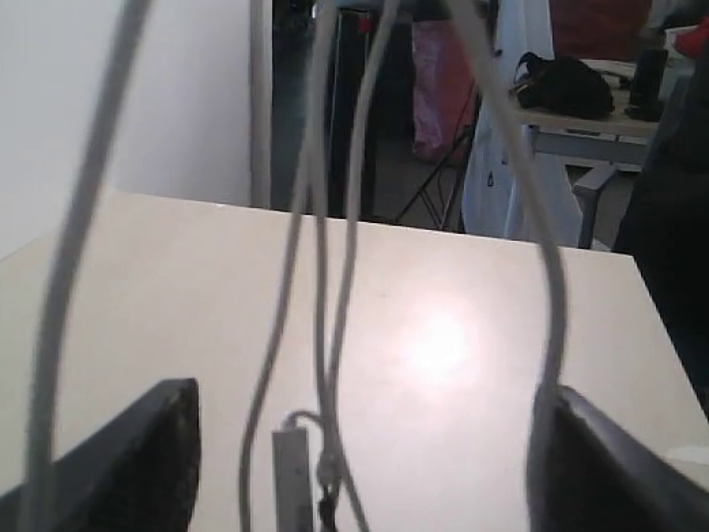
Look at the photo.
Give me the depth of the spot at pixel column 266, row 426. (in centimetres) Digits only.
50

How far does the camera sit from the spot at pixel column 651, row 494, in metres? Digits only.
0.08

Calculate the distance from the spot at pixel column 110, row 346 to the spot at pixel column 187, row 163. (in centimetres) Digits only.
62

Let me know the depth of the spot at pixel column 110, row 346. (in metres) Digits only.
0.59

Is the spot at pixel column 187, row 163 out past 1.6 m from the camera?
no

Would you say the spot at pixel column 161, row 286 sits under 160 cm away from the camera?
yes

